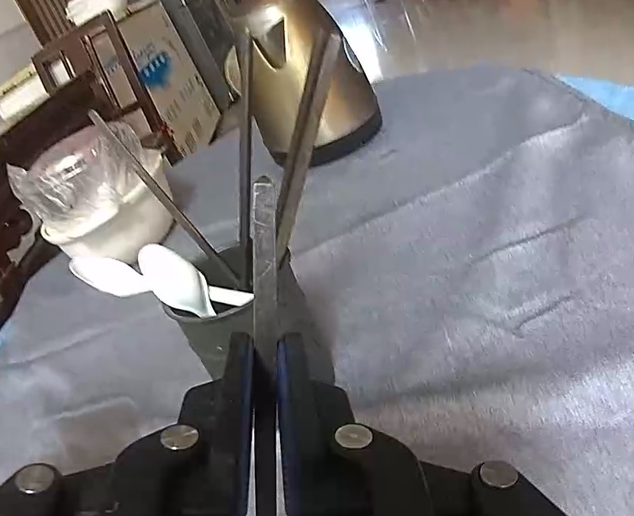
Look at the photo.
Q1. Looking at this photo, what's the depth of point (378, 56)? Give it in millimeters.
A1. The camera is 2673mm from point (378, 56).

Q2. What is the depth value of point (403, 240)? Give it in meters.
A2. Around 0.399m.

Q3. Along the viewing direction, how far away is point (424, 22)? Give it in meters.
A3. I'd say 2.926m.

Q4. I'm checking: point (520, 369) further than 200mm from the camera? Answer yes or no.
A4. Yes

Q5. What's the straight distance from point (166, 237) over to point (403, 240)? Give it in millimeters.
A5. 308mm

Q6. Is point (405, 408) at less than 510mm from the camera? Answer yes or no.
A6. Yes

